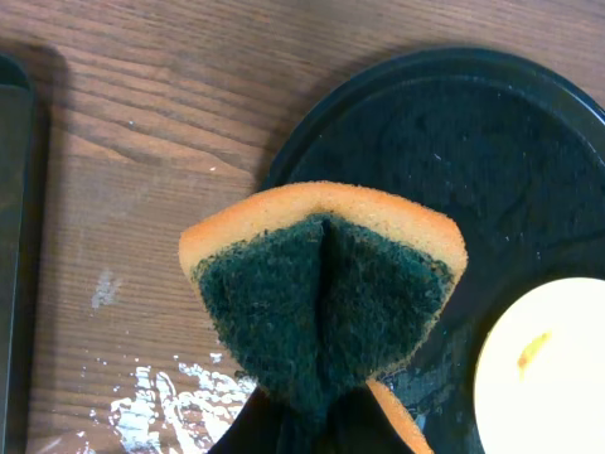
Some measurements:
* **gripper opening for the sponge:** 39 mm.
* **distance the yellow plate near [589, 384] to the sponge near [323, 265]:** 366 mm.
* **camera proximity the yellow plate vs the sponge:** The sponge.
